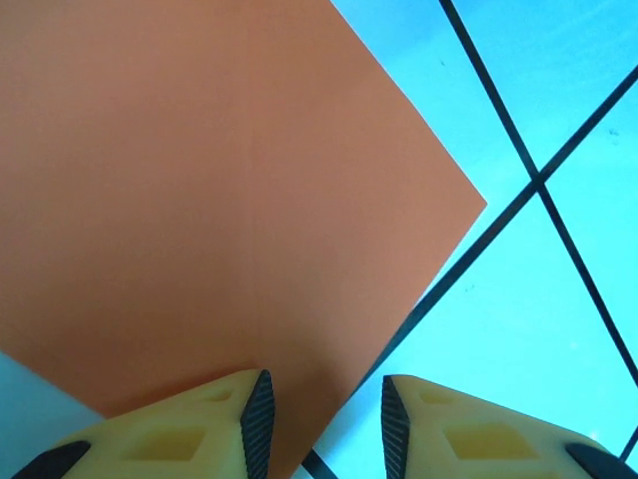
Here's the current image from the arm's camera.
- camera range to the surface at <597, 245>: 14.8cm
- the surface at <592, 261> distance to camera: 14.7cm
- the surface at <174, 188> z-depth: 8.7cm
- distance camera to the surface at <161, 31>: 8.5cm
